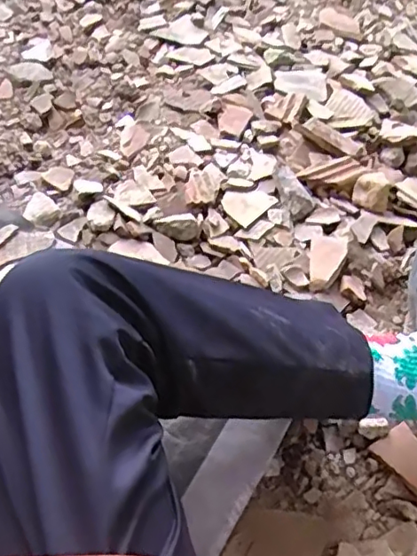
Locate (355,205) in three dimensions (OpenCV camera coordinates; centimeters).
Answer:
(20.1, -10.0, 81.4)

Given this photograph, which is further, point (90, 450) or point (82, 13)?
point (82, 13)

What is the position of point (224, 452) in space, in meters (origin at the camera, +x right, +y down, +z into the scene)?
(0.016, 0.175, 0.610)

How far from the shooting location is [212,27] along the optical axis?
98.2 cm

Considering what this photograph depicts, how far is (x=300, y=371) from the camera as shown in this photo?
535 millimetres

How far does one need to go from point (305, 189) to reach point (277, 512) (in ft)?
1.367

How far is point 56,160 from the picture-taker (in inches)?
32.05

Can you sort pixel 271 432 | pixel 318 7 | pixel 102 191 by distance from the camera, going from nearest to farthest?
pixel 271 432 → pixel 102 191 → pixel 318 7

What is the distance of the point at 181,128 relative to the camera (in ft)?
2.848

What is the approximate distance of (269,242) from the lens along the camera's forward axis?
2.512 ft

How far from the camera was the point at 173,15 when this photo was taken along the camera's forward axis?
39.06 inches

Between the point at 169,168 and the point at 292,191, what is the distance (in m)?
0.171

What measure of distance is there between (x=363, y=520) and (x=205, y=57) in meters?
0.710

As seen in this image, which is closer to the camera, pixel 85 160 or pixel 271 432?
pixel 271 432

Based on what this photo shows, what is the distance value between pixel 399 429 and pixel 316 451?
0.094 metres

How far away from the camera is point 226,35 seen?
3.208ft

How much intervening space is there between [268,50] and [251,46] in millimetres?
31

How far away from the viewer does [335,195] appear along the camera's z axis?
0.821 meters

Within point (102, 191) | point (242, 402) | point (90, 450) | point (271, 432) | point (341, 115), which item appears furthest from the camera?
point (341, 115)

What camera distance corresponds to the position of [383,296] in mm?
752

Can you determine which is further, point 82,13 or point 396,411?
point 82,13

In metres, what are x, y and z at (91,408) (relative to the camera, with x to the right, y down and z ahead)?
(-0.081, 0.090, 0.415)

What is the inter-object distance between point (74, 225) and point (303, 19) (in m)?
0.579
